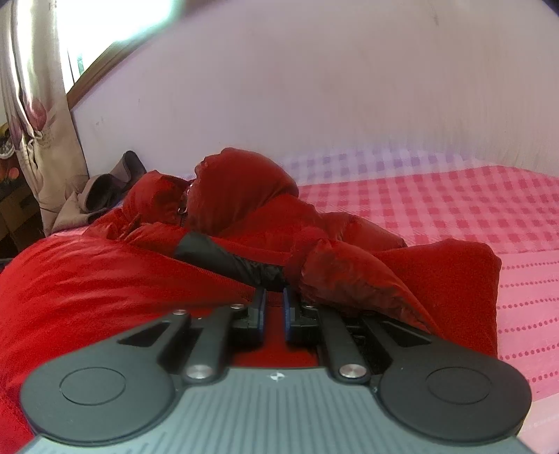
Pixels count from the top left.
From the lens, pixel column 391, row 96 is about 284 millimetres away.
The distance from the camera to pixel column 273, row 151 is 408 millimetres.
The segment joining pixel column 272, row 105 and pixel column 391, row 96 has a length of 176 millimetres.
